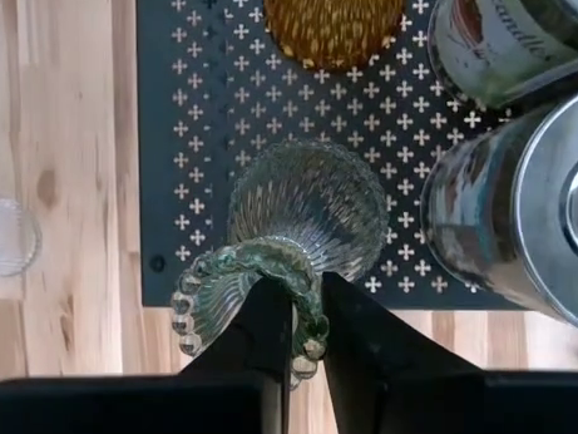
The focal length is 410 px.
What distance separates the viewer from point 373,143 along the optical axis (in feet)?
0.66

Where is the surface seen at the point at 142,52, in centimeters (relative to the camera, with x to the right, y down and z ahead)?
(-7.6, -8.5, 20.6)

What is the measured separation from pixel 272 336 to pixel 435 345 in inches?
1.05

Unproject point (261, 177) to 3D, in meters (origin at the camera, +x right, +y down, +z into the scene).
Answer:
(-0.011, -0.016, 0.162)

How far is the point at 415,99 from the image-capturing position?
0.655 ft

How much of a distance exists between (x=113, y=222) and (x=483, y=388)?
355 mm

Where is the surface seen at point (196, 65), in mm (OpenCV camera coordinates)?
(-47, -77, 204)

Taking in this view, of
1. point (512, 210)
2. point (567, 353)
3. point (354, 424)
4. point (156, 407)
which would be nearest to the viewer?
point (156, 407)

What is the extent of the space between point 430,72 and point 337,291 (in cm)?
15.0

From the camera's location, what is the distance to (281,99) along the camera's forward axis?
0.20 metres

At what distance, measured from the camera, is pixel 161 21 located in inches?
8.05

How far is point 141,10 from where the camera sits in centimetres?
20.5

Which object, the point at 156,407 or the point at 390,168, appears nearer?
the point at 156,407

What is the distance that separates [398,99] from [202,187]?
0.347 feet

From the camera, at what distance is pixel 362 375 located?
66mm

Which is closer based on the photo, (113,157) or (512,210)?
(512,210)

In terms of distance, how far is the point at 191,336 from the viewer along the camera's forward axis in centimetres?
10.4

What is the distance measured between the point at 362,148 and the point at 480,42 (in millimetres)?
68

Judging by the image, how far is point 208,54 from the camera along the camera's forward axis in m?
0.20

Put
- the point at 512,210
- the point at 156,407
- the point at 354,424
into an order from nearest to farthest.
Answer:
1. the point at 156,407
2. the point at 354,424
3. the point at 512,210

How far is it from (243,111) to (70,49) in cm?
23.8

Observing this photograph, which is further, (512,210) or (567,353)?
(567,353)

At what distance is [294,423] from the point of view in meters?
0.34
